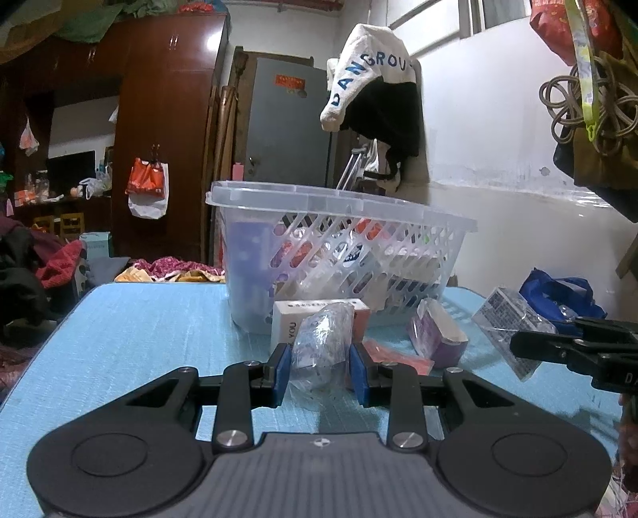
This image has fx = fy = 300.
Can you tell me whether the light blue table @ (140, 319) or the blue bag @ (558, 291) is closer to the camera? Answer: The light blue table.
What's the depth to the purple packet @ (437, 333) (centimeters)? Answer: Approx. 23.7 cm.
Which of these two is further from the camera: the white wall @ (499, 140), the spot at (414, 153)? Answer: The spot at (414, 153).
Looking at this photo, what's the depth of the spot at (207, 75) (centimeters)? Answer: Approx. 173.2 cm.
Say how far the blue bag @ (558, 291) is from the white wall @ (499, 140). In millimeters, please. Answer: Approx. 537 mm.
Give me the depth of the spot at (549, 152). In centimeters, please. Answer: Approx. 59.2 cm.
